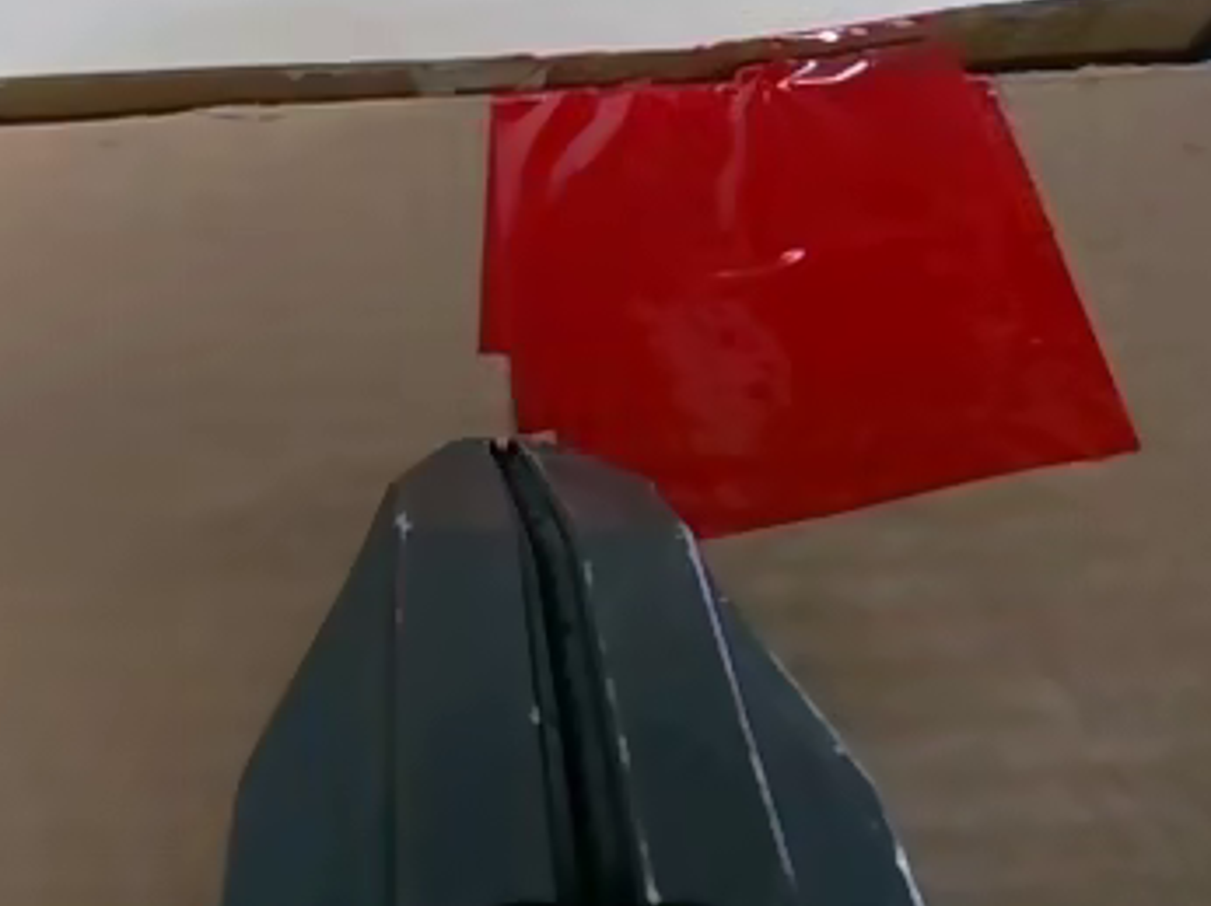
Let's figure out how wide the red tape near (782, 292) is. About 1.9 inches, judging by the image.
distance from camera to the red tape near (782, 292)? Roughly 4.5 inches.
